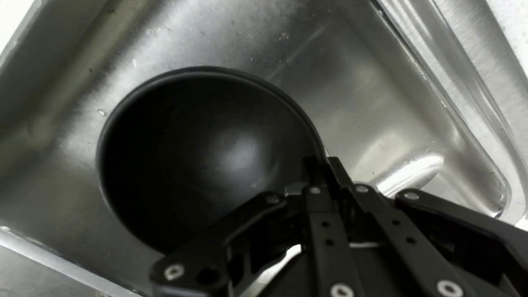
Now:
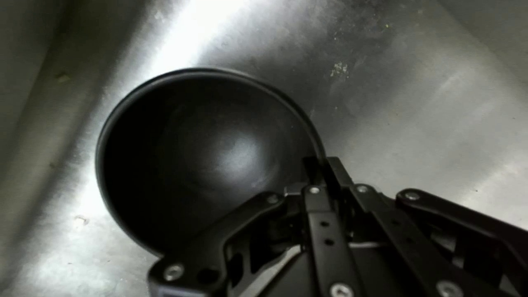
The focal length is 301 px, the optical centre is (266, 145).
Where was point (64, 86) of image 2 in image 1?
[112, 18]
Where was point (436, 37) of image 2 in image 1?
[341, 26]
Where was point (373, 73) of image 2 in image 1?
[304, 42]
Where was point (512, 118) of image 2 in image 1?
[381, 83]
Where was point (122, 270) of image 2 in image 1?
hidden
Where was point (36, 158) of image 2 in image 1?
[82, 63]
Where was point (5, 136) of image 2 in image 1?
[73, 44]
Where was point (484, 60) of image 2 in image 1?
[367, 45]
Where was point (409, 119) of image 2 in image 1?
[323, 75]
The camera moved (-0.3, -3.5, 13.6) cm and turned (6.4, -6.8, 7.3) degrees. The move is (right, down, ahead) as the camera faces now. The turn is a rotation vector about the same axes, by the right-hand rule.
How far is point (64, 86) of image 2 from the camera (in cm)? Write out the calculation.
Match in image 1: (112, 18)
Lens distortion: small
Without the rotation = (112, 18) rotated by (-6.4, 6.8, -7.3) degrees = (148, 78)
Parallax in x = 148 - 64 = 84 px
Pixels from centre = 148 - 266 = -118 px
Depth = (focal length · move right - pixels from centre · move ahead) / parallax = (301 · (-0.3) - (-118) · 13.6) / 84 = (-90.3 - (-1604.8)) / 84 = 1514.5 / 84 = 18.0 cm
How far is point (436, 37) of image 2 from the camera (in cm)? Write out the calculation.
Match in image 1: (341, 26)
Lens distortion: small
Without the rotation = (341, 26) rotated by (-6.4, 6.8, -7.3) degrees = (363, 49)
Parallax in x = 363 - 436 = -73 px
Pixels from centre = 363 - 266 = 97 px
Depth = (focal length · move right - pixels from centre · move ahead) / parallax = (301 · (-0.3) - 97 · 13.6) / (-73) = (-90.3 - 1319.2) / (-73) = -1409.5 / (-73) = 19.3 cm
